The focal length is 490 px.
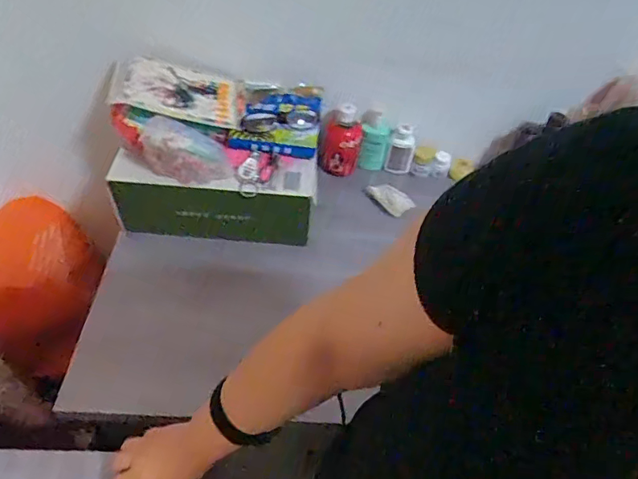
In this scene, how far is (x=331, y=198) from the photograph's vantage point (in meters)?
0.93

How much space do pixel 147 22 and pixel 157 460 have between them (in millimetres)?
685

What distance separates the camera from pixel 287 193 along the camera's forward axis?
0.76 metres

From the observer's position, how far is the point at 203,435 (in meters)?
0.55

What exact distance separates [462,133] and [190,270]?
572 millimetres

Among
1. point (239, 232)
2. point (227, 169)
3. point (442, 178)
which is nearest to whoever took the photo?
point (227, 169)

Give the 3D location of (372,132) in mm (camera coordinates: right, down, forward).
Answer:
(100, -201, 919)

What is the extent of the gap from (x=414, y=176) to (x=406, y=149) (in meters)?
0.06

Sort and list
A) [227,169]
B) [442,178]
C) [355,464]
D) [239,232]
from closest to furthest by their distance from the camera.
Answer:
1. [355,464]
2. [227,169]
3. [239,232]
4. [442,178]

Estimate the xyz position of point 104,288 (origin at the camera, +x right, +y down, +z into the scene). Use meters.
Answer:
(-0.335, 0.076, 0.770)

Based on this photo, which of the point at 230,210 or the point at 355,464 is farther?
the point at 230,210

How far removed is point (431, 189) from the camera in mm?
928

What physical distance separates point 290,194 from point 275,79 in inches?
9.46

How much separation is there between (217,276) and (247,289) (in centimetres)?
5.5

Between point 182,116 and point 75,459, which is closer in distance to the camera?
point 75,459

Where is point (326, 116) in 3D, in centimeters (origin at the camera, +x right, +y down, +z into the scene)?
(1.4, -22.2, 88.3)

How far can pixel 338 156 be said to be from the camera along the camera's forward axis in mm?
928

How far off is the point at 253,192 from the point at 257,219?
0.200 feet

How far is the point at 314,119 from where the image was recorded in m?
0.83

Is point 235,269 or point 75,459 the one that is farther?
point 235,269

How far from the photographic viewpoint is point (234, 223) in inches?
32.23

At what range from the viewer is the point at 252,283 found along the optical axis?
0.82 metres

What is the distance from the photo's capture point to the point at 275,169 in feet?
2.56
